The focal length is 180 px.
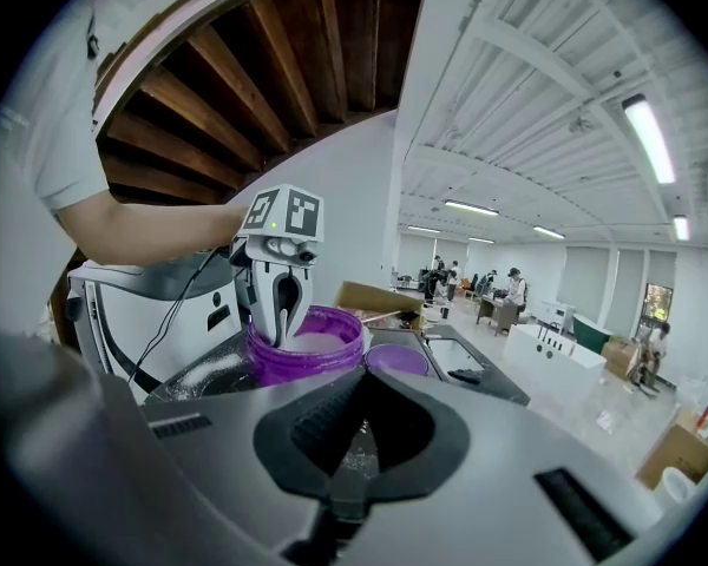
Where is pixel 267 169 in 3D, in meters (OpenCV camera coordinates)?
(-0.781, -1.000, 1.342)

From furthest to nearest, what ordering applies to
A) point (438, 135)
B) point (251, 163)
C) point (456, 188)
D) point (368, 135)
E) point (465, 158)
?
point (456, 188)
point (465, 158)
point (438, 135)
point (368, 135)
point (251, 163)

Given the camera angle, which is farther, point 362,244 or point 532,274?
point 532,274

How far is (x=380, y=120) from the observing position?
1.277 m

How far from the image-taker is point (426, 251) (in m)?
4.832

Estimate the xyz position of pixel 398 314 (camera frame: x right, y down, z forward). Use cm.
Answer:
(28.7, 20.5, 112.6)

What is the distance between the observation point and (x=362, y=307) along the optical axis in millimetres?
1153

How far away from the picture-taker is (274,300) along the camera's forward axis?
0.205m

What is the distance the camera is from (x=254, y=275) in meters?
0.194

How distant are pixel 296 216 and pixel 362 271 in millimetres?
1404

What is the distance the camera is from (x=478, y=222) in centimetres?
394.4

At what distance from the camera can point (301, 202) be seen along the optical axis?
0.672 ft

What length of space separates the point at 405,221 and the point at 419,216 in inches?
15.39

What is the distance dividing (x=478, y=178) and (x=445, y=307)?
3.031m

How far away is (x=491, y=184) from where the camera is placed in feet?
7.407

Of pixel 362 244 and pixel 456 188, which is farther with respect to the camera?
pixel 456 188

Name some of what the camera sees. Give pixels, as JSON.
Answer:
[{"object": "tub", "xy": [306, 344]}]

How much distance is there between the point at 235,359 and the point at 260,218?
0.365m
